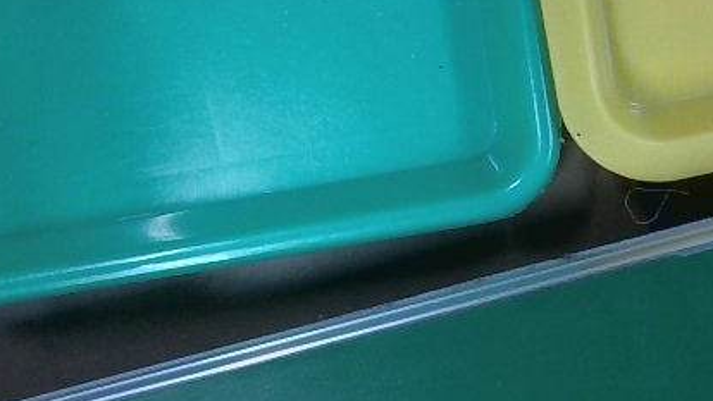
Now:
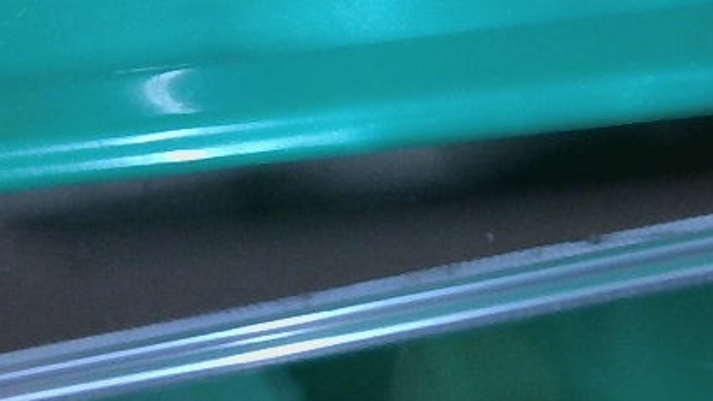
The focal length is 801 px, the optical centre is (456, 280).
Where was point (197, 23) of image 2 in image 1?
[123, 194]
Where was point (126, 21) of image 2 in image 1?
[80, 196]
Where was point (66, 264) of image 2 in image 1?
[44, 351]
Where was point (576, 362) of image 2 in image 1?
[331, 381]
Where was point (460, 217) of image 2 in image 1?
[300, 304]
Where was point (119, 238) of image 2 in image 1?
[79, 331]
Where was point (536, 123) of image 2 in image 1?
[323, 244]
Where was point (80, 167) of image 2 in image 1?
[49, 287]
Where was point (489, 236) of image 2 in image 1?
[321, 316]
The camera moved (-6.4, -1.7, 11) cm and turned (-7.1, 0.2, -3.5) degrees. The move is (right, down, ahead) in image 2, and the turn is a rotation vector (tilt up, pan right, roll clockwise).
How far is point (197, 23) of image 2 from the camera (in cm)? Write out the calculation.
In image 1: (123, 194)
Lens distortion: small
Corrected for the turn = (123, 194) rotated by (7.1, -0.2, 3.5) degrees = (121, 71)
Parallax in x = 121 - 197 = -76 px
Pixels from centre = 121 - 456 = -335 px
Depth = (focal length · move right - pixels from centre · move ahead) / parallax = (801 · (-6.4) - (-335) · 11) / (-76) = (-5126.4 - (-3685)) / (-76) = -1441.4 / (-76) = 19.0 cm
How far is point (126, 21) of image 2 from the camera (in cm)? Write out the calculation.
In image 1: (80, 196)
Lens distortion: small
Corrected for the turn = (80, 196) rotated by (7.1, -0.2, 3.5) degrees = (77, 70)
Parallax in x = 77 - 126 = -49 px
Pixels from centre = 77 - 456 = -379 px
Depth = (focal length · move right - pixels from centre · move ahead) / parallax = (801 · (-6.4) - (-379) · 11) / (-49) = (-5126.4 - (-4169)) / (-49) = -957.4 / (-49) = 19.5 cm
